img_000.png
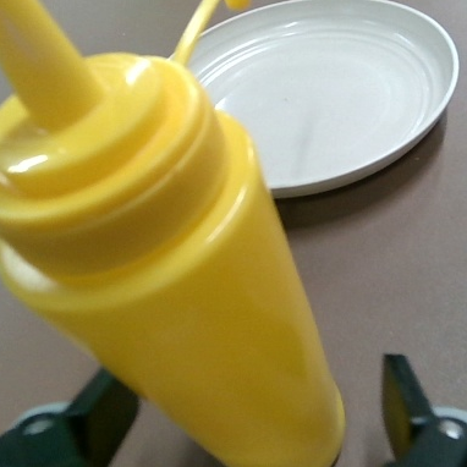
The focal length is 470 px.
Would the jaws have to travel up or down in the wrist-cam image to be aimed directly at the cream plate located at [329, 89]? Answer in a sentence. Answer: To aim directly at the cream plate located at [329, 89], the end effector must shift, in its own camera frame, up.
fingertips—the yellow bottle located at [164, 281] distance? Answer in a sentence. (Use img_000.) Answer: The separation between the fingertips and the yellow bottle located at [164, 281] measures 10.3 cm.
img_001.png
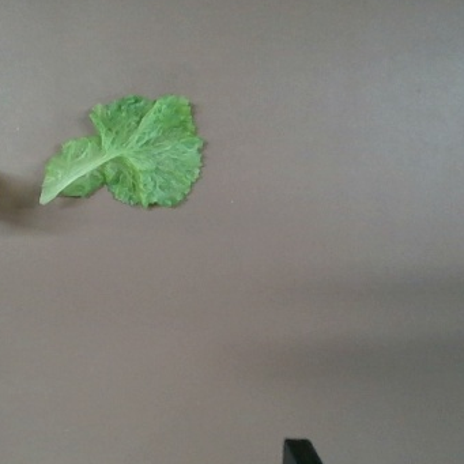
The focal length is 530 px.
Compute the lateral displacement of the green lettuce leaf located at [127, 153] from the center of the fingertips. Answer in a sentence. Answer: To be in line with the green lettuce leaf located at [127, 153], the fingertips should slide 2.6 cm to the left.
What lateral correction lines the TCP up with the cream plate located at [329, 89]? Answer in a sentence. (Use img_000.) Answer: The left-right offset of the cream plate located at [329, 89] with respect to the end effector is 3.5 cm to the right.
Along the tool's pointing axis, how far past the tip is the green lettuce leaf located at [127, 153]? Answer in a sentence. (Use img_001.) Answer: Only counting the approach direction, the green lettuce leaf located at [127, 153] is forward of the fingertip plane by 37.3 cm.
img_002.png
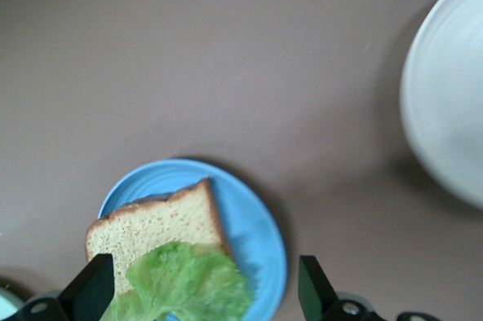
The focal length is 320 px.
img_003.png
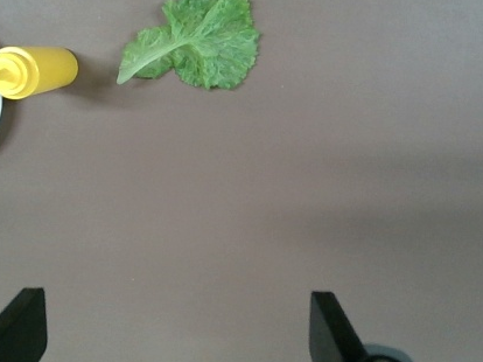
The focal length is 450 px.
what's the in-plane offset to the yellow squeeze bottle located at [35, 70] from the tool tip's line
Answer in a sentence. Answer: The gripper is lined up with the yellow squeeze bottle located at [35, 70] once it moves 14.9 cm to the left and 9.1 cm up.
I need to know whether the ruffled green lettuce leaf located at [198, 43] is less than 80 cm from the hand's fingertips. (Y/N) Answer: Y
